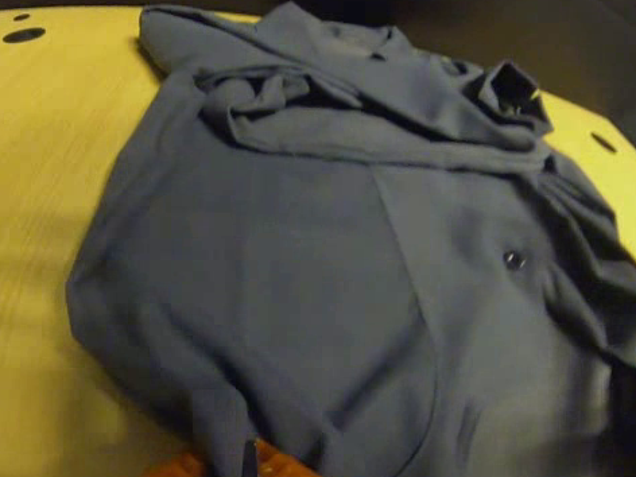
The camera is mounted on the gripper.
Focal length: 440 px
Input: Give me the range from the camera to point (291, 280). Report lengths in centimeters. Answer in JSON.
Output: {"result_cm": 21.4}
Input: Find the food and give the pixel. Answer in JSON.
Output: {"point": null}
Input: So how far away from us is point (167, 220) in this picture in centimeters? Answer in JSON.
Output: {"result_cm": 22.4}
